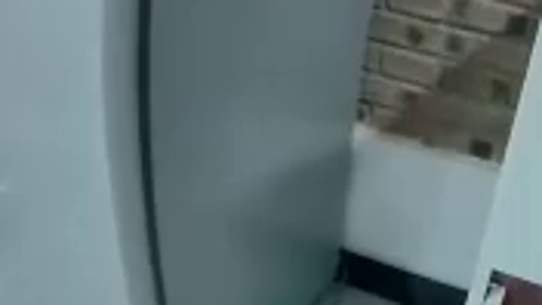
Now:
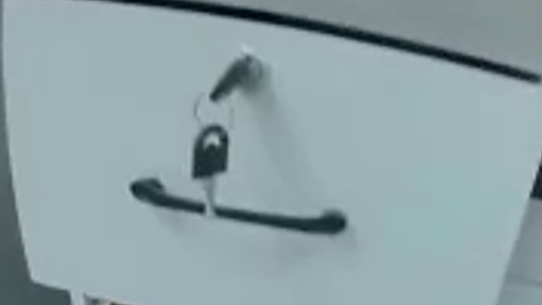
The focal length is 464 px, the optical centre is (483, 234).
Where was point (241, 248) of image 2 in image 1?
out of view
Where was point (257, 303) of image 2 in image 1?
out of view
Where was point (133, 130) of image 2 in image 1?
out of view
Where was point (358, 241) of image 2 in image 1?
out of view
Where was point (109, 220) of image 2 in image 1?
out of view
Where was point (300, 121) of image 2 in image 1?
out of view
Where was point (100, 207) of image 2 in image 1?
out of view
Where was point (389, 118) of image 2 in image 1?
out of view
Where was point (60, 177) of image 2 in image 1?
out of view
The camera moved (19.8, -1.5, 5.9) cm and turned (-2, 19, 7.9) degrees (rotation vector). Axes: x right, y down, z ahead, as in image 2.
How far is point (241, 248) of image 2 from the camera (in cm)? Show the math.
Match in image 1: out of view, so can't triangulate
Depth by eye ≈ 24.1 cm
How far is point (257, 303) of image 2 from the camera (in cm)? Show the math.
Match in image 1: out of view, so can't triangulate
Depth by eye ≈ 25.9 cm
